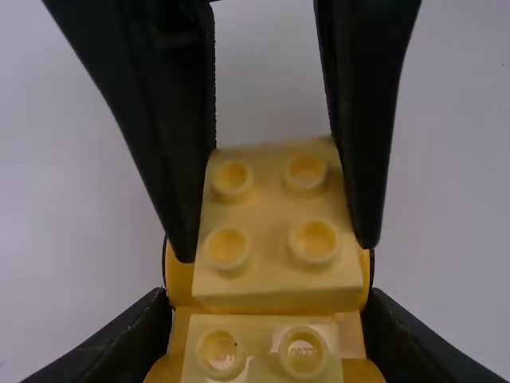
- Measure how far the light yellow block at x=279, y=246 is from the gripper's fingertips.
- 3.9 centimeters.
